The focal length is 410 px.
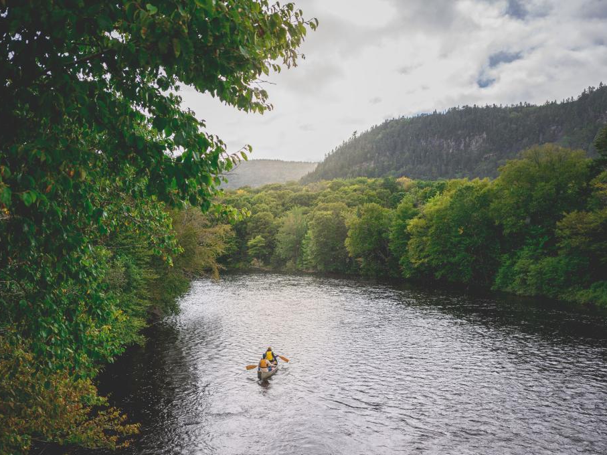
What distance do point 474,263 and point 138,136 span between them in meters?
62.3

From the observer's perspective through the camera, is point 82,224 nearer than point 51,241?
No

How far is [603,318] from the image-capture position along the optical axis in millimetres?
36115

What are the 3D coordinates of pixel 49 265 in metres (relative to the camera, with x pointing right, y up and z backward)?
(-3.84, -0.58, -6.17)

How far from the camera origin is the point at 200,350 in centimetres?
2975

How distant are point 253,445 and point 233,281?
173 ft

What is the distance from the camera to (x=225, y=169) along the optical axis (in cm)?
650

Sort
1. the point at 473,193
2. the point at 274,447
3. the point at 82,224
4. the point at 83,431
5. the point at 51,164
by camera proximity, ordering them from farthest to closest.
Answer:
the point at 473,193, the point at 274,447, the point at 83,431, the point at 82,224, the point at 51,164

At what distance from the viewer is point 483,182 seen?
6725cm

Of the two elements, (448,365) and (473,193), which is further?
(473,193)

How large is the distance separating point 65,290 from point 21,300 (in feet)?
7.45

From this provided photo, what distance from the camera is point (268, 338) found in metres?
33.1

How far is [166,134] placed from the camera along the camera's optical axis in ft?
16.5

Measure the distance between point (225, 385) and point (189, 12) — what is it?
22128 mm

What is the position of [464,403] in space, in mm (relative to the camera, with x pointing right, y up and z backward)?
(8111, -8874, -20613)

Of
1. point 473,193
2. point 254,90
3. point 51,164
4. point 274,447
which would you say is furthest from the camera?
point 473,193

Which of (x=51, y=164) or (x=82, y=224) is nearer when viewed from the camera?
(x=51, y=164)

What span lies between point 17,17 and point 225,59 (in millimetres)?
2239

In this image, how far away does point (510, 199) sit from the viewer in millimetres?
56562

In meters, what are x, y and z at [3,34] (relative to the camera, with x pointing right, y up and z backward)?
(-3.69, 2.37, -5.01)

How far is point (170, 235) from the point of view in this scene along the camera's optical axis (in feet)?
31.3

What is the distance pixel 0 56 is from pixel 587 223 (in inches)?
2034

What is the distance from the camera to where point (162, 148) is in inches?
206
